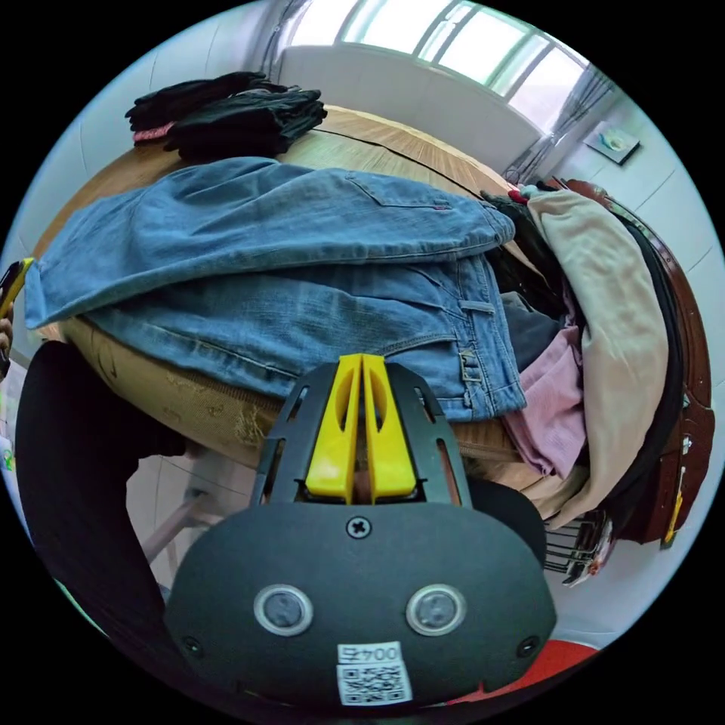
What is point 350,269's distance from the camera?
0.767 ft

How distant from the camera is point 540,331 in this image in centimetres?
27.1

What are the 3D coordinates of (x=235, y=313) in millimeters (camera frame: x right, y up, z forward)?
(-130, 57, 186)

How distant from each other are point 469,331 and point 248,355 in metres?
0.263

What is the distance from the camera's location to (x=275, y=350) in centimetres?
18.1

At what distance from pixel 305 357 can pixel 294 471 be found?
0.436 ft

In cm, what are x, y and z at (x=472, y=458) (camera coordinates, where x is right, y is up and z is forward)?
(13.2, -10.8, 22.6)

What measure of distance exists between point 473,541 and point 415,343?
0.651ft

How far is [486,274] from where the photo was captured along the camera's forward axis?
11.86 inches

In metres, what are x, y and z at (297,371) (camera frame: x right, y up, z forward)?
(-0.059, -0.001, 0.184)

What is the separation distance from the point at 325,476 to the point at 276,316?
0.166 m

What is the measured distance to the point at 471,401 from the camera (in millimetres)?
221

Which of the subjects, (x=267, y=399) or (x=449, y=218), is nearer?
(x=267, y=399)

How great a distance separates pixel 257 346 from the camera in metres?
0.180

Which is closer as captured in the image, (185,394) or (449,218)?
(185,394)

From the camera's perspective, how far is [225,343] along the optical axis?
17.7cm

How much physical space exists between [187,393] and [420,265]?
1.052ft

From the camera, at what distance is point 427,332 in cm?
22.7

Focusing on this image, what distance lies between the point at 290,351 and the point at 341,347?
48 millimetres

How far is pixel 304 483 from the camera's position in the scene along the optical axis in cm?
6.3
